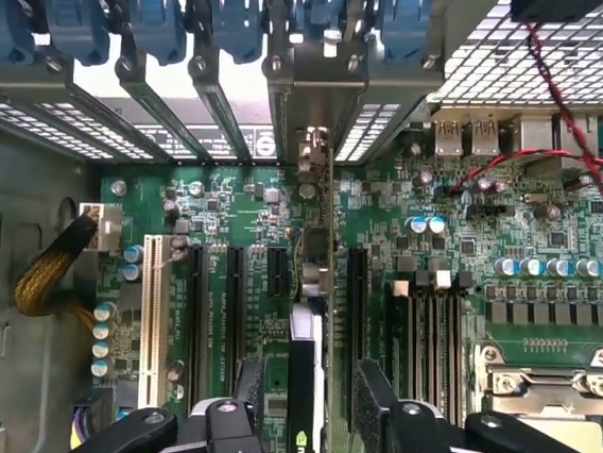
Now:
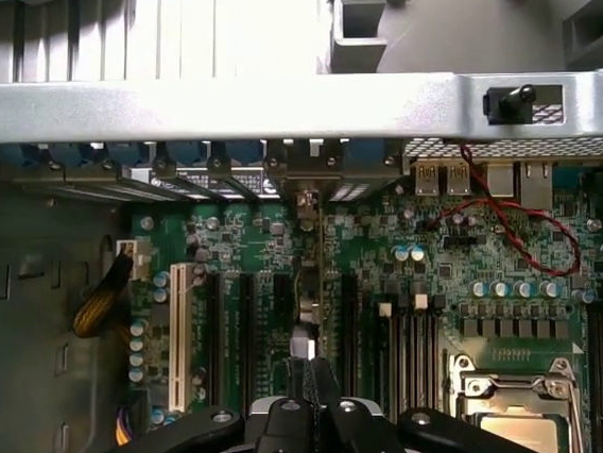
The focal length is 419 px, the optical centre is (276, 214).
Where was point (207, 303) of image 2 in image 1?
[188, 283]
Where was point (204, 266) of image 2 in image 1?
[185, 238]
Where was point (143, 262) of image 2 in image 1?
[112, 230]
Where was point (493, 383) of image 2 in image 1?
[525, 378]
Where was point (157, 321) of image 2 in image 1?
[127, 304]
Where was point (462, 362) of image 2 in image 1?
[488, 353]
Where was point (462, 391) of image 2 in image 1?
[489, 389]
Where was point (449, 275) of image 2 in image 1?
[473, 252]
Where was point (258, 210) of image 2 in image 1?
[250, 174]
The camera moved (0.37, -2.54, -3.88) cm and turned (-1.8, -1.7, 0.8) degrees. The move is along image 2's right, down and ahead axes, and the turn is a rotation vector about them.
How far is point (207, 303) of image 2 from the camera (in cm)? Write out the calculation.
Match in image 1: (188, 283)
Lens distortion: small
Corrected for the turn = (188, 283) rotated by (1.8, 1.7, -0.8) degrees = (202, 270)
Parallax in y = 270 − 303 = -33 px
Pixels from centre = 270 − 214 = 56 px
Depth = (focal length × move down − pixels from centre × move ahead) ÷ parallax = (419 × (-2.54) − 56 × (-3.88)) ÷ (-33) = (-1064.26 − (-217.28)) ÷ (-33) = -846.98 ÷ (-33) = 25.7 cm
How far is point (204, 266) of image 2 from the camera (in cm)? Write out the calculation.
Match in image 1: (185, 238)
Lens distortion: small
Corrected for the turn = (185, 238) rotated by (1.8, 1.7, -0.8) degrees = (198, 226)
Parallax in y = 226 − 266 = -40 px
Pixels from centre = 226 − 214 = 12 px
Depth = (focal length × move down − pixels from centre × move ahead) ÷ parallax = (419 × (-2.54) − 12 × (-3.88)) ÷ (-40) = (-1064.26 − (-46.56)) ÷ (-40) = -1017.7 ÷ (-40) = 25.4 cm
